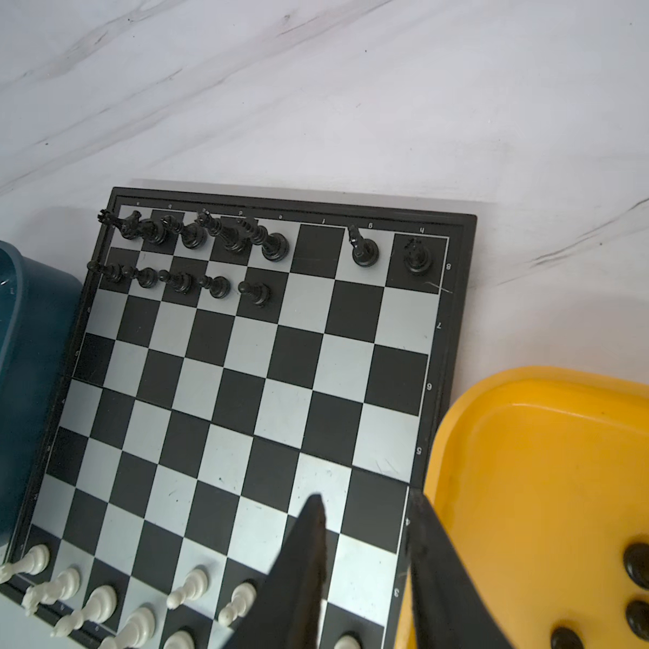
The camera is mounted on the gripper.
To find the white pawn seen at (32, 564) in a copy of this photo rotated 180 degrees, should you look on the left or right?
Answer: right
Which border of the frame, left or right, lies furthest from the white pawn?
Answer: right
